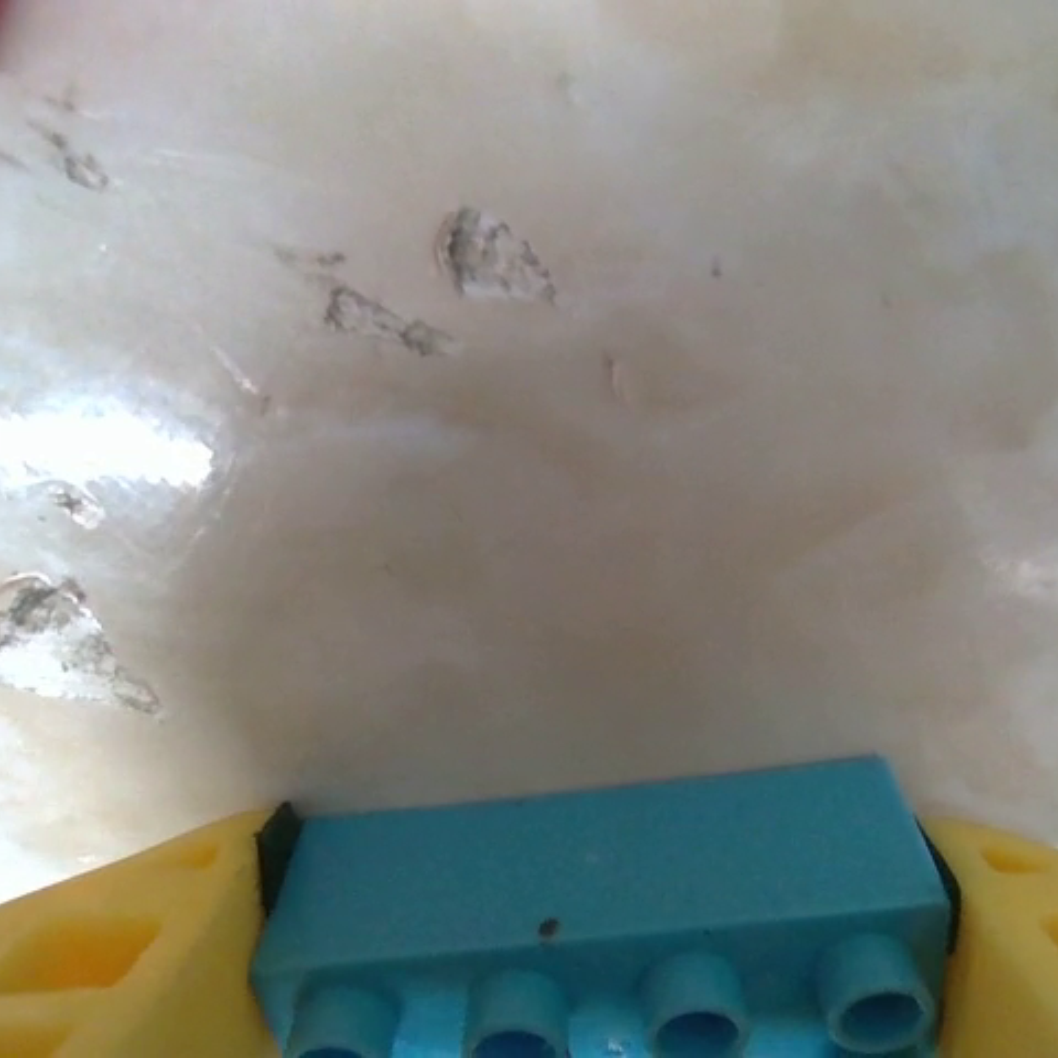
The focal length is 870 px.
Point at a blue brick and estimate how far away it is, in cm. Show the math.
Position in the image: (715, 909)
Edges: (276, 908), (948, 908)
Size in the image = 948 − 276 = 672 px
True size ≈ 5.6 cm
Depth = focal length × true size ÷ size in the image = 870 × 5.6 ÷ 672 = 7.2 cm
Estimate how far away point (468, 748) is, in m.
0.090
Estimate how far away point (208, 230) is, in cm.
6.8
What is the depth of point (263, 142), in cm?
6.5
